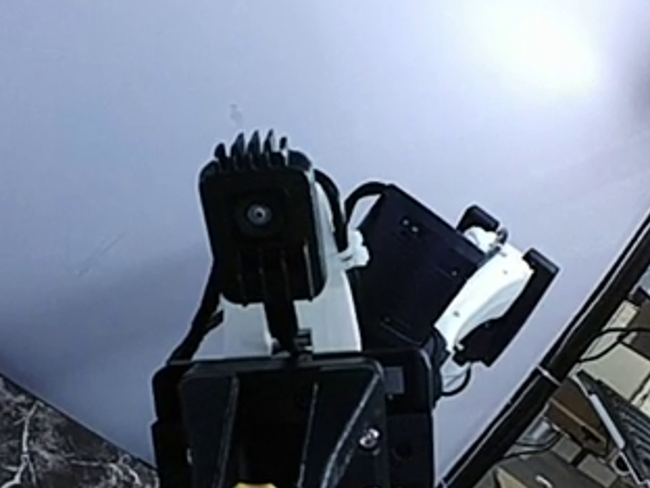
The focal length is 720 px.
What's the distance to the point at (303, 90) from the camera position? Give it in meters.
0.797 meters or so.
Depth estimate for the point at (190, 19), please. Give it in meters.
Estimated at 0.766 meters.
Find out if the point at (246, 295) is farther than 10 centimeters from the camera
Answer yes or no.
yes
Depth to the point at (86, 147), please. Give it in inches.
Estimated at 30.7 inches.
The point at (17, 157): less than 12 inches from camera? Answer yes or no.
no
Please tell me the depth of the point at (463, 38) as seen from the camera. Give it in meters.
0.804 meters, roughly.
